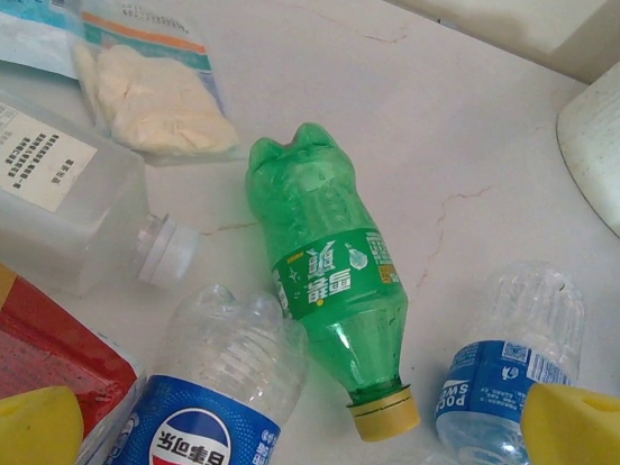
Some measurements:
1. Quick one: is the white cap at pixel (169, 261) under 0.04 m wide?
Yep.
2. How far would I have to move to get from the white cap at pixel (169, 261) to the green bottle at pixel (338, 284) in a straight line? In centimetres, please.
The distance is about 7.5 cm.
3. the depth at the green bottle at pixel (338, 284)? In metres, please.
It's about 0.199 m away.
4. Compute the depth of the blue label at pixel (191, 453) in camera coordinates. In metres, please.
0.143 m from the camera.
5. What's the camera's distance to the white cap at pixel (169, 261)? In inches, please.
Somewhere near 7.3 in.
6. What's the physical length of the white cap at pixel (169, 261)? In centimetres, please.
Estimated 2.8 cm.
